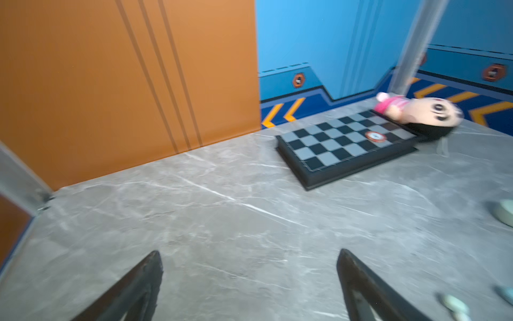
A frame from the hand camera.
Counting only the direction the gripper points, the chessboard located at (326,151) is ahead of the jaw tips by 0.311m.
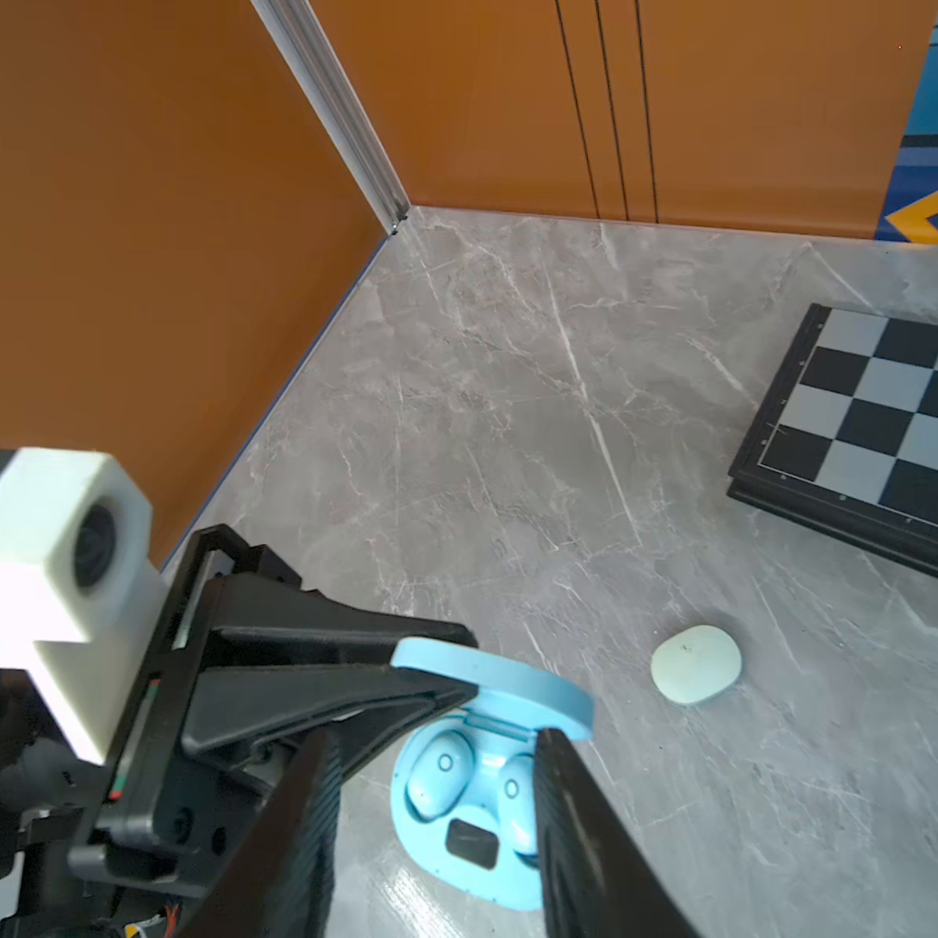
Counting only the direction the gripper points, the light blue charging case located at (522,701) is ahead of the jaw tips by 0.030m.
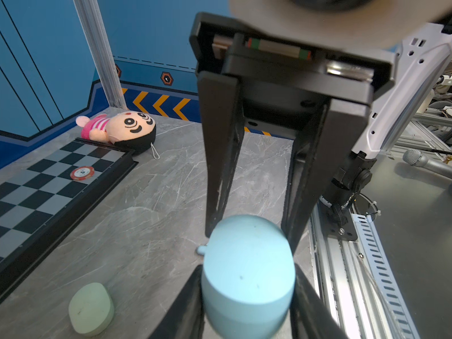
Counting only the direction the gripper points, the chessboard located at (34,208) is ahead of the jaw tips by 0.204m.
